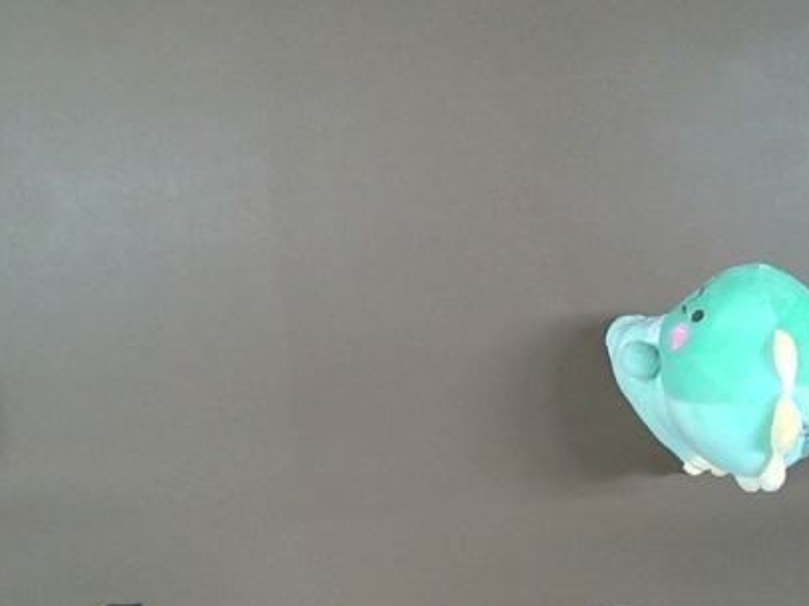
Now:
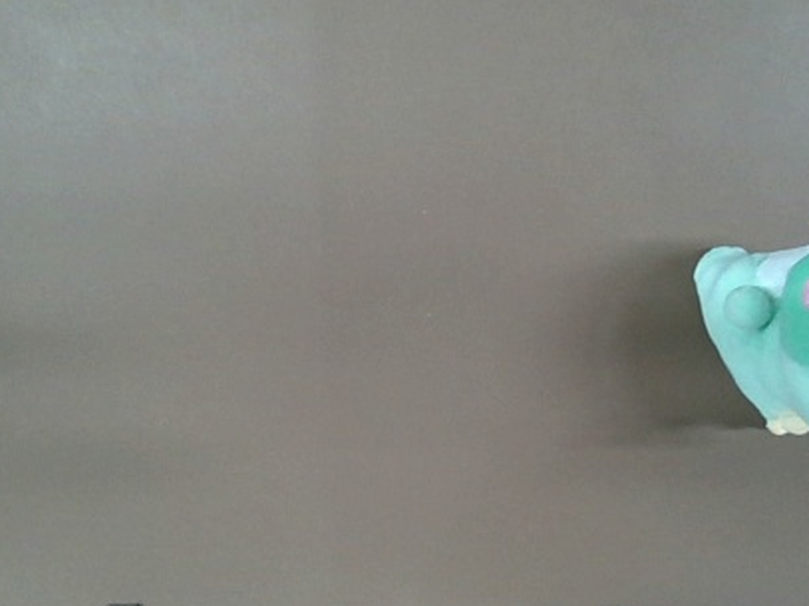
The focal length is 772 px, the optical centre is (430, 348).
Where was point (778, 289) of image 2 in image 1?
[656, 340]
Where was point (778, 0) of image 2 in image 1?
[645, 114]
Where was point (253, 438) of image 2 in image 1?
[235, 512]
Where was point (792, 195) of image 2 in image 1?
[680, 268]
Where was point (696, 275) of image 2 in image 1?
[607, 341]
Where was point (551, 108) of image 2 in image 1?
[470, 211]
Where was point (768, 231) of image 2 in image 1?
[662, 300]
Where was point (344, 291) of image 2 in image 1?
[308, 376]
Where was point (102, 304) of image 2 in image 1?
[101, 402]
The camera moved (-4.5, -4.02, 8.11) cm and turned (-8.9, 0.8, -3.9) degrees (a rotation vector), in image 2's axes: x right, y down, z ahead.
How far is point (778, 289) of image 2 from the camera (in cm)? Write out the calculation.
Same point in image 1: (656, 340)
Lens distortion: small
With the camera's turn undone = (656, 340) rotated by (8.9, -0.8, 3.9) degrees = (651, 235)
Disparity in x = 651 - 778 = -127 px
Pixels from centre = 651 - 430 = 221 px
Depth = (focal length * move right - pixels from centre * move ahead) / disparity = (772 * (-4.5) - 221 * 8.11) / (-127) = (-3474 - 1792.31) / (-127) = -5266.31 / (-127) = 41.5 cm
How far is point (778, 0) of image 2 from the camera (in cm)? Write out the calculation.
Same point in image 1: (645, 114)
Lens distortion: small
With the camera's turn undone = (645, 114) rotated by (8.9, -0.8, 3.9) degrees = (667, -7)
Disparity in x = 667 - 778 = -111 px
Pixels from centre = 667 - 430 = 237 px
Depth = (focal length * move right - pixels from centre * move ahead) / disparity = (772 * (-4.5) - 237 * 8.11) / (-111) = (-3474 - 1922.07) / (-111) = -5396.07 / (-111) = 48.6 cm
